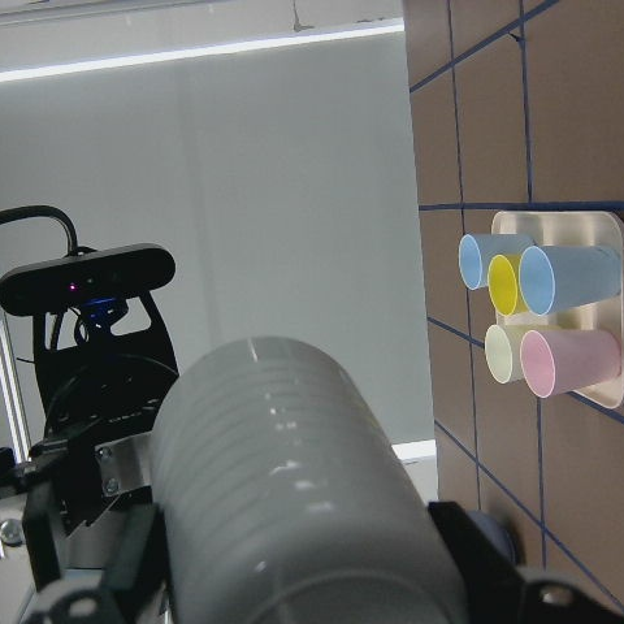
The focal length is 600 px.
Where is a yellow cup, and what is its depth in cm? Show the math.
Position in the image: (505, 293)
Opposite edges: (502, 256), (510, 315)
Size in the image = √((510 − 502)² + (315 − 256)²) = 60 px
Physical size ≈ 7.3 cm
Distance = focal length × physical size ÷ size in the image = 600 × 7.3 ÷ 60 = 73.0 cm
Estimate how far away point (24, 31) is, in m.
1.25
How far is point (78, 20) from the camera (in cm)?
124.4
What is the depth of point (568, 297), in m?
0.63
